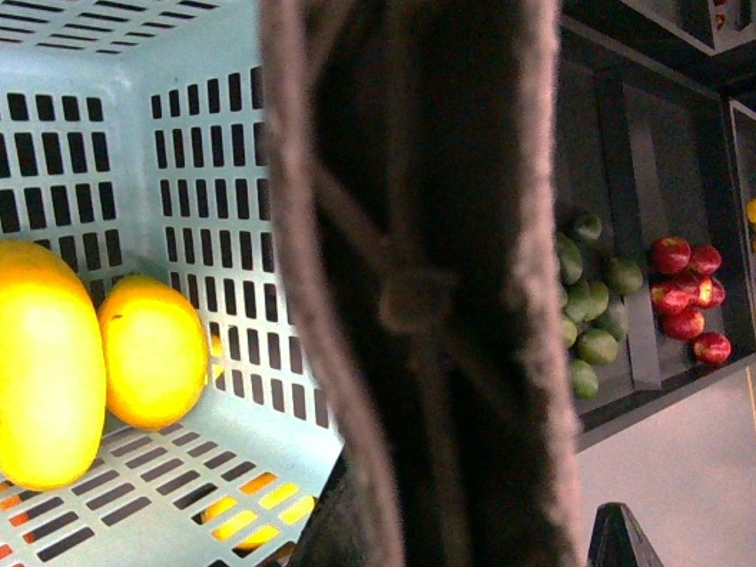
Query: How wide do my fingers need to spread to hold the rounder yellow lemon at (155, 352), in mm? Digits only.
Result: 56
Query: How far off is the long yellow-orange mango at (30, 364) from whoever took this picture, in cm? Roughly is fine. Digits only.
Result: 25
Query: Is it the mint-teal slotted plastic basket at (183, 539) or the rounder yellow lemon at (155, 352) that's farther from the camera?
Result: rounder yellow lemon
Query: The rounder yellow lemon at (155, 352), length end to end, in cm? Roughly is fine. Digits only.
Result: 8
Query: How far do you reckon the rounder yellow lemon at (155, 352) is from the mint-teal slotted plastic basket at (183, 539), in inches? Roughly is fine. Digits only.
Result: 4
